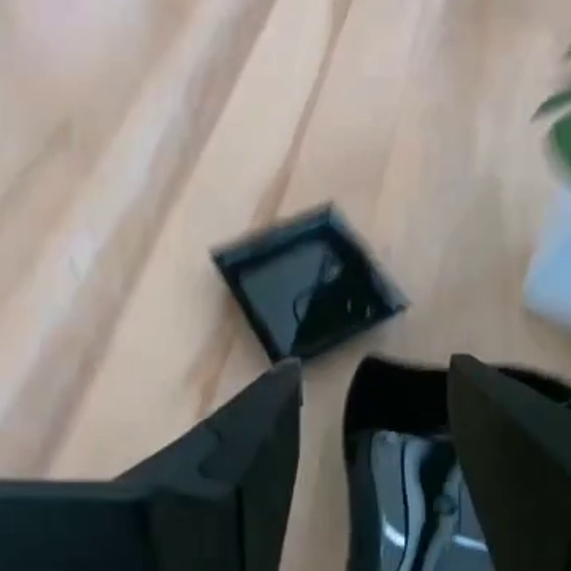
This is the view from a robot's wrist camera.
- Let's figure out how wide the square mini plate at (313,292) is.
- 2.4 inches wide.
